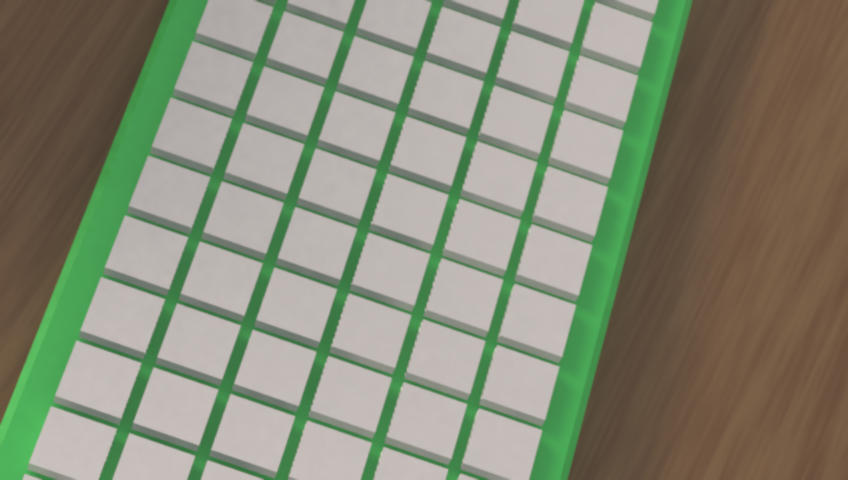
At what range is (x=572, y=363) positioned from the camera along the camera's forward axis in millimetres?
749

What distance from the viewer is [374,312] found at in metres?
0.740

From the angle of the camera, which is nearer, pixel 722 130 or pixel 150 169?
pixel 150 169

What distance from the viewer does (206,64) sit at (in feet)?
2.524

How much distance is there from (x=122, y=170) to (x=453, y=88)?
3.56 inches

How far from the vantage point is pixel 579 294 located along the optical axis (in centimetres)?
76.1

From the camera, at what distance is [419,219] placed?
75.9 cm

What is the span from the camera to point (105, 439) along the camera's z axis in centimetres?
70.4

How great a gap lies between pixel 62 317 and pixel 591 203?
0.458ft

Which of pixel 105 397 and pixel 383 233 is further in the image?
pixel 383 233

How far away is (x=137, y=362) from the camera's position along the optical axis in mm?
717

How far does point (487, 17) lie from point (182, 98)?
0.088 meters

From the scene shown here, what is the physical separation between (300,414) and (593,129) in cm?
11.9

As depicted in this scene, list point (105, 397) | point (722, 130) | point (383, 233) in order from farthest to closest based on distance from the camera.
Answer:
point (722, 130) → point (383, 233) → point (105, 397)

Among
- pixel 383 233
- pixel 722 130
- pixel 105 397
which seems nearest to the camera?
pixel 105 397

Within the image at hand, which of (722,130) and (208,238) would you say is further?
(722,130)

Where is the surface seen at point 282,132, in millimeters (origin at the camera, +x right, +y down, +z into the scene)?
(-35, -27, 766)

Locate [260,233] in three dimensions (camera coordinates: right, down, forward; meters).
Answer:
(-0.040, -0.002, 0.745)

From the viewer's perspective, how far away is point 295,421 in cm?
72.2

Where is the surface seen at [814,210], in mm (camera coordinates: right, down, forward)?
(103, -8, 811)

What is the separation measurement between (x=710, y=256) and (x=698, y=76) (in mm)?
58

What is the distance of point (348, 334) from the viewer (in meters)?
0.735

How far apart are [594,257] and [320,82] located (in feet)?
0.270
